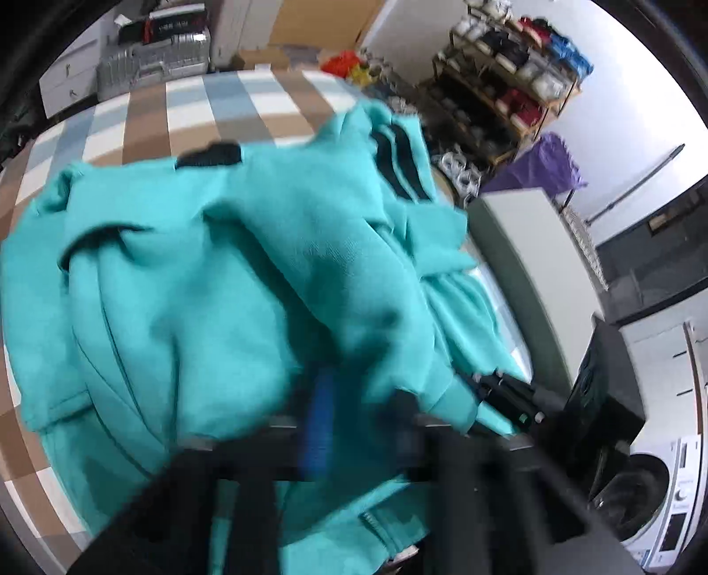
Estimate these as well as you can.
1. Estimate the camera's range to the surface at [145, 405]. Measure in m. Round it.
The surface at [145, 405] sits about 0.13 meters away.
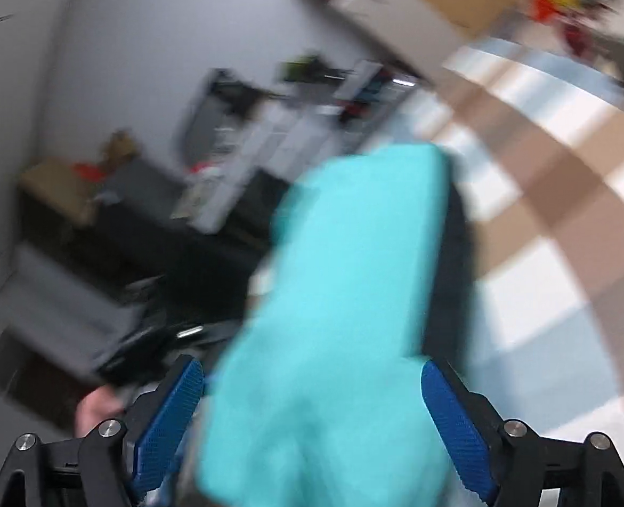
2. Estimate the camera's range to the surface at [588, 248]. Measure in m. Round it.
The surface at [588, 248] sits about 0.17 meters away.
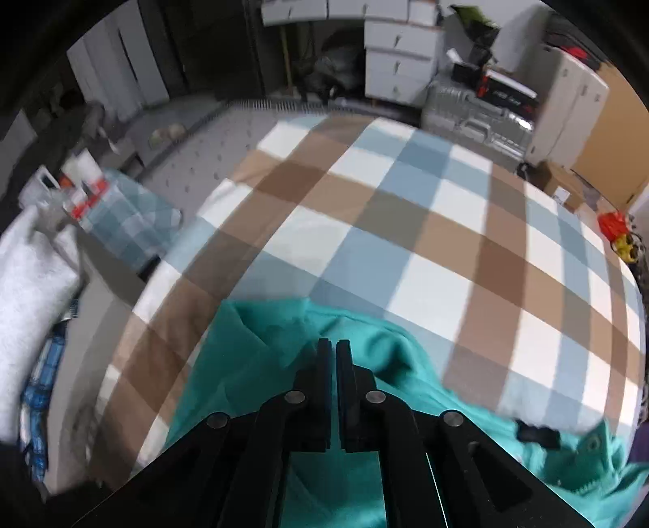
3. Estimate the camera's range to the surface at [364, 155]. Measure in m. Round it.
The surface at [364, 155] sits about 0.27 meters away.
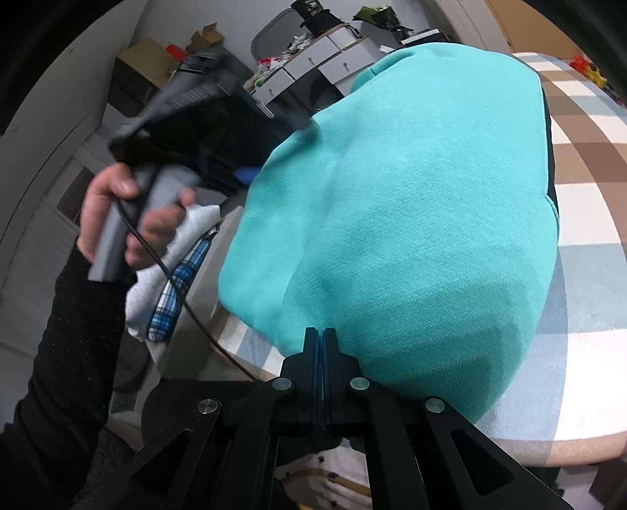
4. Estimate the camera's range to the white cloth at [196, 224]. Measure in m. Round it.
The white cloth at [196, 224] sits about 0.45 meters away.
